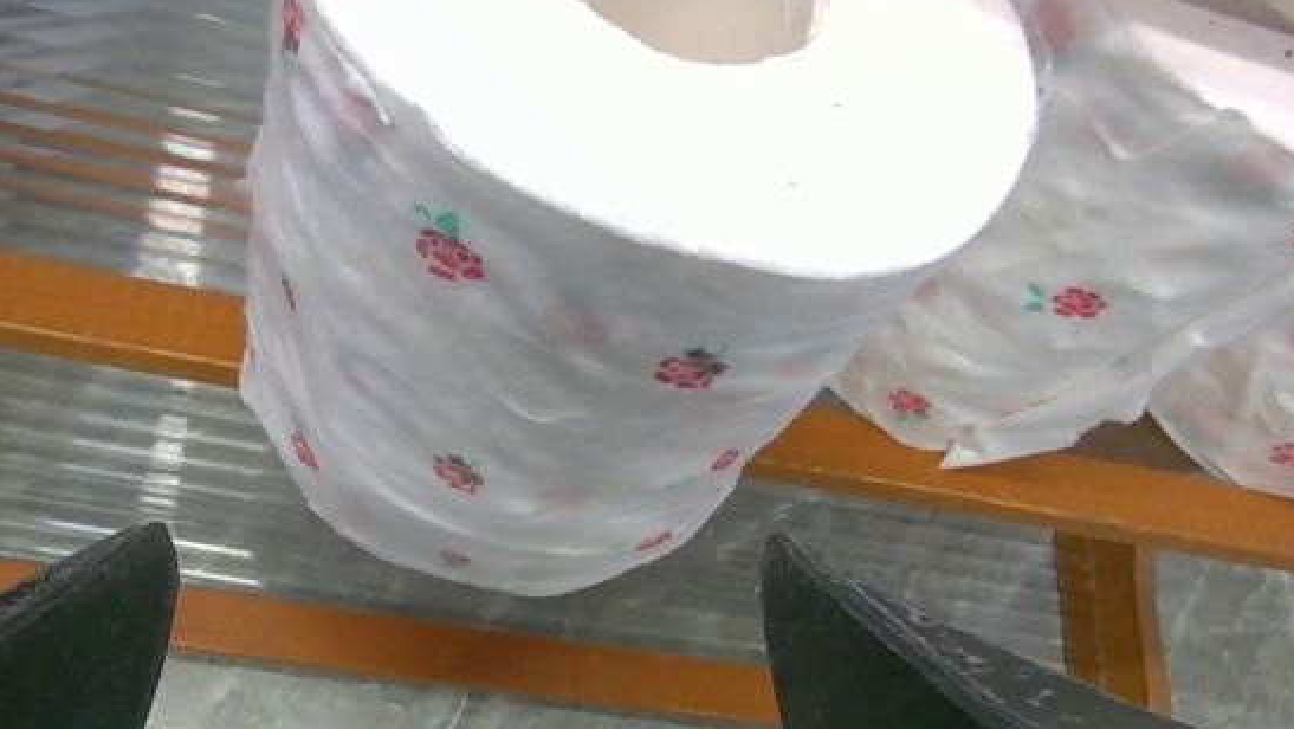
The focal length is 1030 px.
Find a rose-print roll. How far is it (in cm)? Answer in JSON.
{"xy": [609, 209], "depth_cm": 11.7}
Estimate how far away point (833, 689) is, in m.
0.116
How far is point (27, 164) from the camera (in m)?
0.388
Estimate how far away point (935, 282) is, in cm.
21.9
